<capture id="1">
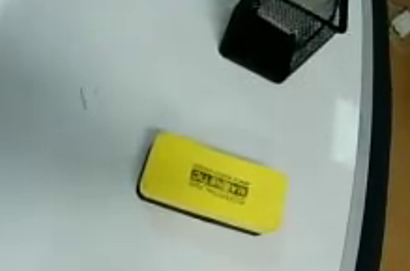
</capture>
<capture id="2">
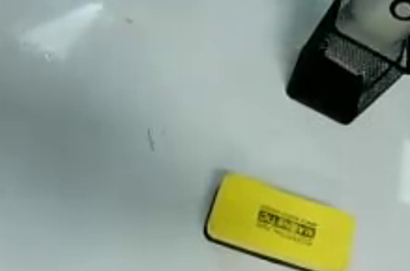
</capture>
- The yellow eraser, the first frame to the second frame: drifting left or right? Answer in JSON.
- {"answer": "right"}
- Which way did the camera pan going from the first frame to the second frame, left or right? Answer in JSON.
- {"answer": "left"}
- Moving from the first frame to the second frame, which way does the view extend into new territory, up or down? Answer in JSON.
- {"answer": "up"}
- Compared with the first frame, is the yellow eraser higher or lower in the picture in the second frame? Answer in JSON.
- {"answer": "lower"}
